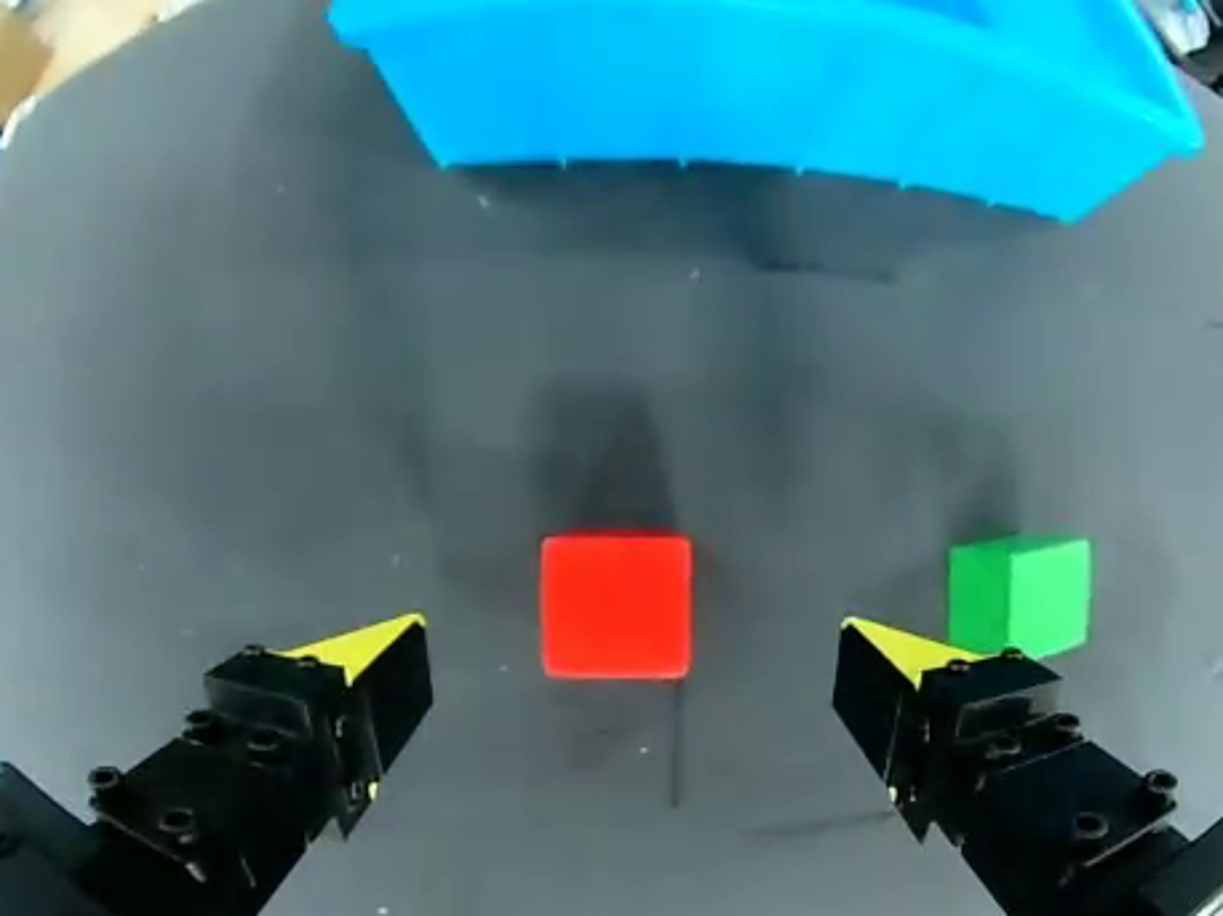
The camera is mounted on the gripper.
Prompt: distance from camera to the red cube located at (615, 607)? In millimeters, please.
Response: 108 millimeters

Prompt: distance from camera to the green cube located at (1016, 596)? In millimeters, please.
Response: 108 millimeters

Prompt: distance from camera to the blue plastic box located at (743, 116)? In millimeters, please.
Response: 127 millimeters

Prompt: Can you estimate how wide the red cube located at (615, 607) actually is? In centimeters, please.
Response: 3.0 centimeters

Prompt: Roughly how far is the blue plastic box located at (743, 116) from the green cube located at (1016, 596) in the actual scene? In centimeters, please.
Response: 13.7 centimeters

